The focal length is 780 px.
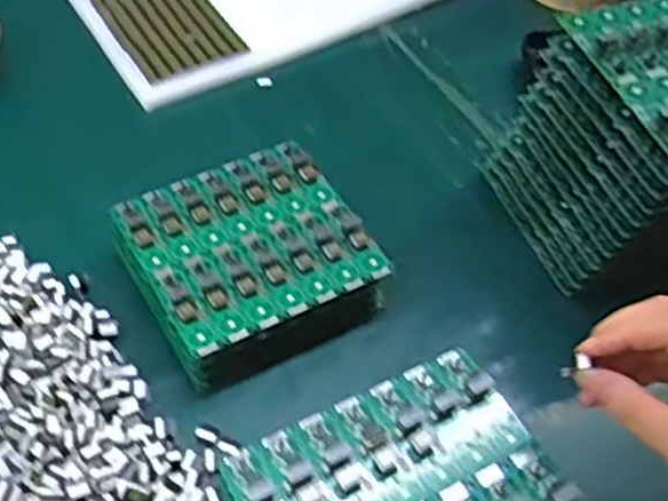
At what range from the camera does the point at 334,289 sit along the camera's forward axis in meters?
0.514

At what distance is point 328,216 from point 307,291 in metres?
0.065

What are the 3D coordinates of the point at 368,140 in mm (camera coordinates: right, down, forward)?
(27, -89, 650)

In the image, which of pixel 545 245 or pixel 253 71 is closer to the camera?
pixel 545 245

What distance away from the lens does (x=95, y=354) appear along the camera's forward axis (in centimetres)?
49.8

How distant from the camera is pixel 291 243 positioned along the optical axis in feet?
1.731

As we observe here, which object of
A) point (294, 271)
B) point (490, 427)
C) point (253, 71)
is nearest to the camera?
point (490, 427)

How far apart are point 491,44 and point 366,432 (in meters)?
0.475

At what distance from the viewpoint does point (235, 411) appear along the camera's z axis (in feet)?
1.609

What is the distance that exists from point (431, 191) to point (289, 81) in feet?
0.530

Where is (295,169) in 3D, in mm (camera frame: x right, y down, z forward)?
(-29, -57, 568)

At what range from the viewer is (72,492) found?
0.414m

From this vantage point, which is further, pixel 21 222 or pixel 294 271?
pixel 21 222

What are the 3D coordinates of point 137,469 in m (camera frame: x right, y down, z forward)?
(-0.116, 0.129, 0.442)

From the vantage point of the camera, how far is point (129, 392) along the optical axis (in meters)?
0.485

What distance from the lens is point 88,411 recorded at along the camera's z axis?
46.2cm

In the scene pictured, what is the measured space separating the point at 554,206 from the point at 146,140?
1.080 feet

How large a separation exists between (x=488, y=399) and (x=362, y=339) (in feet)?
0.466

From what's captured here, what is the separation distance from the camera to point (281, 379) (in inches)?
20.13

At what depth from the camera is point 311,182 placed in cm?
56.3

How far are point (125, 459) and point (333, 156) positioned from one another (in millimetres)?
311

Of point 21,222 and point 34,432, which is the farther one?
point 21,222

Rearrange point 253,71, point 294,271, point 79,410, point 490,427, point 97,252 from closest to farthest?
point 490,427, point 79,410, point 294,271, point 97,252, point 253,71
